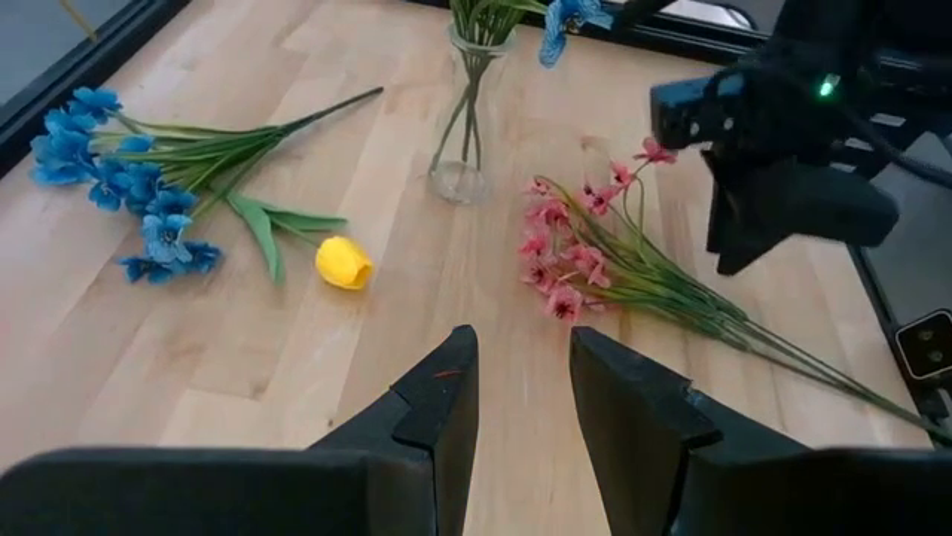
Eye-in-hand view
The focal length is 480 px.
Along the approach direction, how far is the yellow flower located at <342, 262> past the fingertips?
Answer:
about 22 centimetres
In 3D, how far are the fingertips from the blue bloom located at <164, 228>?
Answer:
about 31 centimetres
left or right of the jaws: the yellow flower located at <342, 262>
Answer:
left
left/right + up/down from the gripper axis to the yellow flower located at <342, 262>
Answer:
left 11 centimetres; down 5 centimetres
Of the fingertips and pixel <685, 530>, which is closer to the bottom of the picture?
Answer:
pixel <685, 530>
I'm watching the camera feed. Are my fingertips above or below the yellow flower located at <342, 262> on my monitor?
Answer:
below
